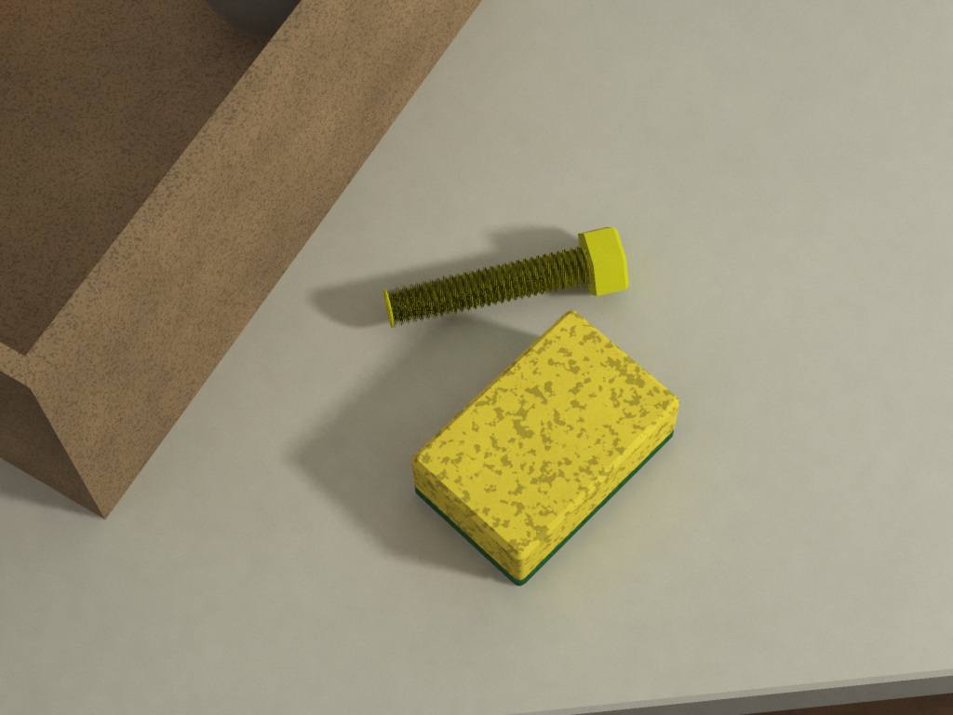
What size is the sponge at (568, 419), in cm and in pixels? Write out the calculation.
True size ~ 9.1 cm
Edges: (457, 531), (630, 358)
Size in pixels = sqrt((630 - 457)**2 + (531 - 358)**2) = 245 px
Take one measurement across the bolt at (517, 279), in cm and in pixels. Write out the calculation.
True size ~ 9.5 cm
Edges: (386, 309), (625, 256)
Size in pixels = sqrt((625 - 386)**2 + (309 - 256)**2) = 245 px
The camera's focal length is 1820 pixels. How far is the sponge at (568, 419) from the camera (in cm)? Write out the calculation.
Distance from the camera = focal length * true size / size in pixels = 1820 * 9.1 / 245 = 67.6 cm
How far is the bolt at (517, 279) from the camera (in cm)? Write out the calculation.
Distance from the camera = focal length * true size / size in pixels = 1820 * 9.5 / 245 = 70.6 cm
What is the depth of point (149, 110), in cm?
76.3
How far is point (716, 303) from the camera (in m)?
0.723
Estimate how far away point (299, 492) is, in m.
0.691
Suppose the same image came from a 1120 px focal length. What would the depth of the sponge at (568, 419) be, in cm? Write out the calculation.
Distance from the camera = focal length * true size / size in pixels = 1120 * 9.1 / 245 = 41.6 cm
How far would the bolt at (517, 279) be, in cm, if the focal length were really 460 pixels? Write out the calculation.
Distance from the camera = focal length * true size / size in pixels = 460 * 9.5 / 245 = 17.8 cm
